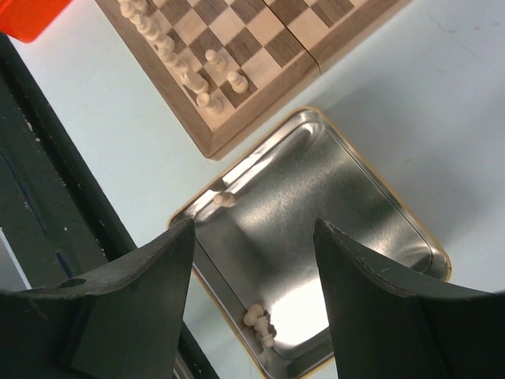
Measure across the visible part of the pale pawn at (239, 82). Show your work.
Real size ~ 2.4 cm
Opposite edges: (232, 71), (244, 91)
Size in the image = sqrt((244 - 232)**2 + (91 - 71)**2) = 23 px
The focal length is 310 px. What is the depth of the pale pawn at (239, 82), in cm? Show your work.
Distance from the camera = focal length * real size / size in the image = 310 * 2.4 / 23 = 32.3 cm
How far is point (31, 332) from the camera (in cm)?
4.7
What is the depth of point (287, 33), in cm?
29.9
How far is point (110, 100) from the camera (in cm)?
38.5
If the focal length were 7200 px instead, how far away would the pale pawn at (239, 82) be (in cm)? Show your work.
Distance from the camera = focal length * real size / size in the image = 7200 * 2.4 / 23 = 751.3 cm
